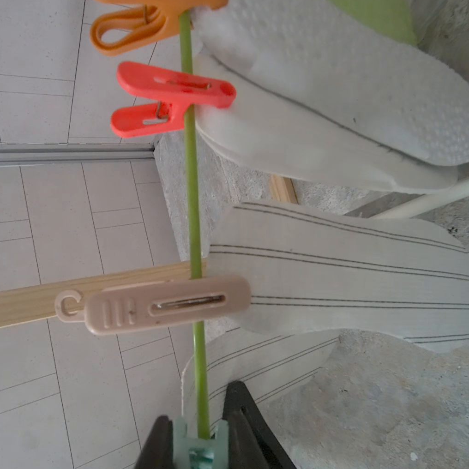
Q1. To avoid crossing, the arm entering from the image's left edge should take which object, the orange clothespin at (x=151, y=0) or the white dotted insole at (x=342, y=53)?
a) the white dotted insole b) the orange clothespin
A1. b) the orange clothespin

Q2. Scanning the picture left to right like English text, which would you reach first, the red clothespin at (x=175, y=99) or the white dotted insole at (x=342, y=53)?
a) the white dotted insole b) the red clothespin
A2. b) the red clothespin

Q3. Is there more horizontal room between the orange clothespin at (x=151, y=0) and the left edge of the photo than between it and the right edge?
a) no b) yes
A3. a) no

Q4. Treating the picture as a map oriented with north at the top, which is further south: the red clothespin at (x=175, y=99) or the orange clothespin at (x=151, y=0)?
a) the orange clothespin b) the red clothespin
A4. b) the red clothespin

